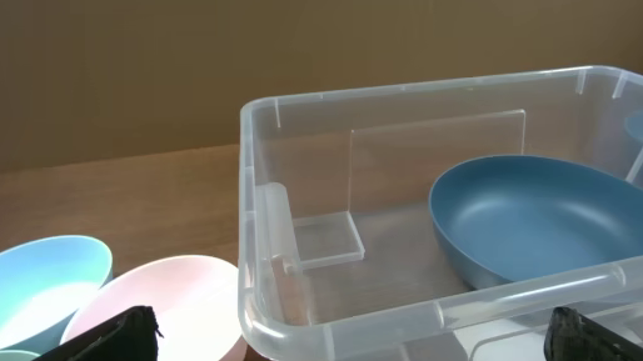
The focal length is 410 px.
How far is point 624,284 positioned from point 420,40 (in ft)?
1.613

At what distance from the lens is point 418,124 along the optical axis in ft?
1.307

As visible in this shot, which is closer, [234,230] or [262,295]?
[262,295]

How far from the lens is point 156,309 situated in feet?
1.040

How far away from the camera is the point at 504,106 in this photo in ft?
1.326

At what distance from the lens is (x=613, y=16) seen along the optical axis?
604mm

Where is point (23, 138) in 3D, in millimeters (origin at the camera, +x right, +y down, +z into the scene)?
(-397, -57, 574)

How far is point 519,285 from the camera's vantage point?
0.154 meters

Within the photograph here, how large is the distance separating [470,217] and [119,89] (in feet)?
1.559

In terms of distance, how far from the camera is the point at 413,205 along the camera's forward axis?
1.442ft

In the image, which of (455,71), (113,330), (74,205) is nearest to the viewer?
(113,330)

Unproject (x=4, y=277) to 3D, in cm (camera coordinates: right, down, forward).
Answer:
(-25.5, 7.9, 34.7)

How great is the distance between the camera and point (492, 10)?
22.59 inches

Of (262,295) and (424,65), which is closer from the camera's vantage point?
(262,295)

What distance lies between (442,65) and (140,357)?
0.600m

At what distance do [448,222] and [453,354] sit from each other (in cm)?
18.2

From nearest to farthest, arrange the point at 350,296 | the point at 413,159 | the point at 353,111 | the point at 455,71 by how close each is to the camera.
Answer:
the point at 350,296
the point at 353,111
the point at 413,159
the point at 455,71

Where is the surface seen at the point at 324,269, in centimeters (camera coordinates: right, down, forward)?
(0.4, 8.1, 36.9)

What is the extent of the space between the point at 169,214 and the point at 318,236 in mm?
178

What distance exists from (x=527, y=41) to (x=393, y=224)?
1.328ft

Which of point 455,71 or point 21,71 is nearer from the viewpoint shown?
point 21,71

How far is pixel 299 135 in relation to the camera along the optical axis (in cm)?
38.5

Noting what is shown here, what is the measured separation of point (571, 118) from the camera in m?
0.422
